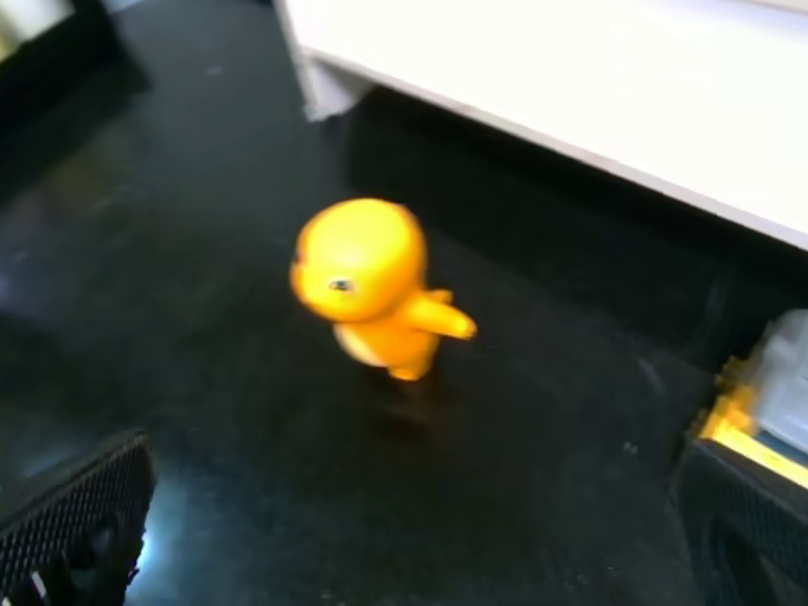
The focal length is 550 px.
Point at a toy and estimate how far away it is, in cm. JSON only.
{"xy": [362, 255], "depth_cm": 27.0}
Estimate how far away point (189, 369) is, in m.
0.40
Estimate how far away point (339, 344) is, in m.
0.40
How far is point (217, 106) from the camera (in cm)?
58.3
